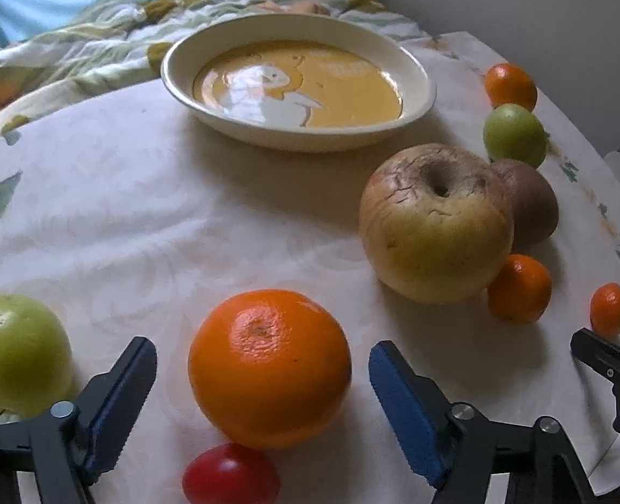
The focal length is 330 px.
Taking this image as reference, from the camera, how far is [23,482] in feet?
0.27

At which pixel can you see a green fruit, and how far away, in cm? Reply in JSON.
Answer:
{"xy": [15, 352], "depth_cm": 8.0}

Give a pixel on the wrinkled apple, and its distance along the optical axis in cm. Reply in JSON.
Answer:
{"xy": [437, 222], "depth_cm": 11.5}

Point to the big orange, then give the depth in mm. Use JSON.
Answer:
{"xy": [270, 368], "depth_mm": 91}

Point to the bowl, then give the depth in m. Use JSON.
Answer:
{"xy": [299, 87], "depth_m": 0.234}

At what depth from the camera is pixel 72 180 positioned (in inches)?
6.83

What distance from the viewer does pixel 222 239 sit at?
0.16m

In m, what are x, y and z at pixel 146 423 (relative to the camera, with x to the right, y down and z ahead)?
(-0.066, 0.073, 0.114)

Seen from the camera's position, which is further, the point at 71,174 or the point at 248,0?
the point at 248,0

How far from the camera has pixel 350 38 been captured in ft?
0.87

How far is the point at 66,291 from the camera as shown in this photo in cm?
13.7

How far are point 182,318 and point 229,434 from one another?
63 millimetres

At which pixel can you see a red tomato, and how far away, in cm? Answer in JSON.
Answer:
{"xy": [232, 479], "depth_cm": 9.0}

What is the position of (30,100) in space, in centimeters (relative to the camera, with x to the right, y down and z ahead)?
(-53.5, -30.7, 42.9)

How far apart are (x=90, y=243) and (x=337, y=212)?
138 millimetres

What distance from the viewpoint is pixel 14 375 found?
77 millimetres

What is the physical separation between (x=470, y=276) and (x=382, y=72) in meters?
0.22

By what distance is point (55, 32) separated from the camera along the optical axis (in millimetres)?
519

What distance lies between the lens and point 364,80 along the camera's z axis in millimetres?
250

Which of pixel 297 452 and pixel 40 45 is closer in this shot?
pixel 297 452

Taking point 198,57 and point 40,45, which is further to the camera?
point 40,45

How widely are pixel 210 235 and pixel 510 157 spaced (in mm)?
211

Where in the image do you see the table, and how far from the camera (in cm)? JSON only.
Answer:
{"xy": [137, 227], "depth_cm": 16.1}
